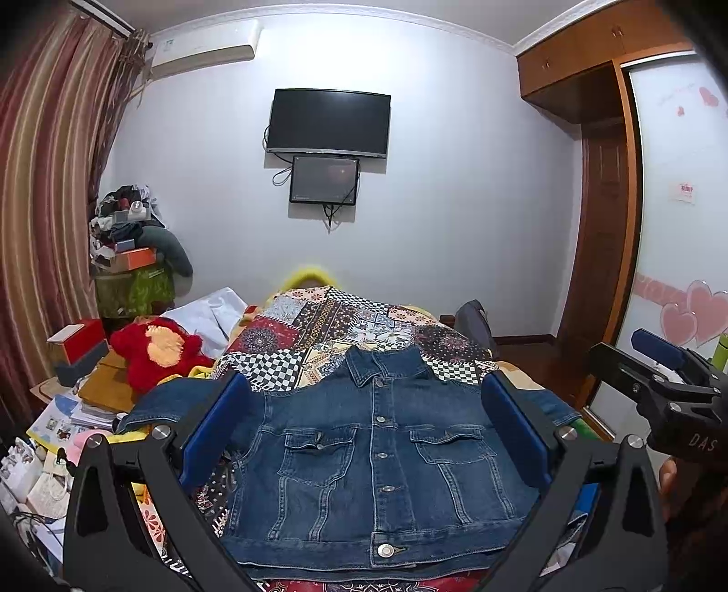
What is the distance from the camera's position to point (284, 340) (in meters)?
0.822

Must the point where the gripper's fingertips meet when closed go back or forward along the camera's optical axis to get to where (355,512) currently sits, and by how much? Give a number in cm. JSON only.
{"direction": "forward", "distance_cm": 12.6}

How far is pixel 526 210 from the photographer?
6.091ft

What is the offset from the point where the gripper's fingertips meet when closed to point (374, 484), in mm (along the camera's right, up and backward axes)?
(12, -212, -170)

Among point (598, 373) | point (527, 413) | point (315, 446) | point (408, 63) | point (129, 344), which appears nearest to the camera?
point (527, 413)

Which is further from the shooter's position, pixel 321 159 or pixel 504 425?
pixel 321 159

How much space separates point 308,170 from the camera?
5.087 ft

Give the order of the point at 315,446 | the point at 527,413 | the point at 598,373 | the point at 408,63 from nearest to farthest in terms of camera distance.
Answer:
the point at 527,413 < the point at 598,373 < the point at 315,446 < the point at 408,63

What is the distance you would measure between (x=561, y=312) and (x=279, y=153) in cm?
263.2

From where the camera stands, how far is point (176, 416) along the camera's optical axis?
350 millimetres

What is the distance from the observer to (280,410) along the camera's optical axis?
1.728 feet

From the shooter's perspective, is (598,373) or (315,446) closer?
(598,373)

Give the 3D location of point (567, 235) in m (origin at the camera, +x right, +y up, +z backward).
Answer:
(1.790, 0.517, -1.966)

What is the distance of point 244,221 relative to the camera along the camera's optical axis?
5.436 ft

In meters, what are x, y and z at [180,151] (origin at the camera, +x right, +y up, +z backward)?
(-1.276, 0.981, -1.441)

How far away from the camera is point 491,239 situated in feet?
6.200

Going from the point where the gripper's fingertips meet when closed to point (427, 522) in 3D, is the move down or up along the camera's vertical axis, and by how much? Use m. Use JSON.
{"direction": "down", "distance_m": 0.214}

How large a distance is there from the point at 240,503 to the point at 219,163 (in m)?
1.864

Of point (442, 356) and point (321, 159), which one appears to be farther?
point (321, 159)

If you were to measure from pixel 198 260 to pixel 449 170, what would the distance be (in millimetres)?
1831

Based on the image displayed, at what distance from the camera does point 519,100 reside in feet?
5.234

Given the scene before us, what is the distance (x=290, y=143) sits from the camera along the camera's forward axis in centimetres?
149.2

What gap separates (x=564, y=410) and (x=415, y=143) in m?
1.721

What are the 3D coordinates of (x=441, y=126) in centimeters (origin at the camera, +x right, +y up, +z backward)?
(51.9, 114.2, -161.6)

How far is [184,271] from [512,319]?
2548 mm

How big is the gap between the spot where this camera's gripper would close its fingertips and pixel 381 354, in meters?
0.532

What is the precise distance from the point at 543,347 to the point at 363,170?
2.096m
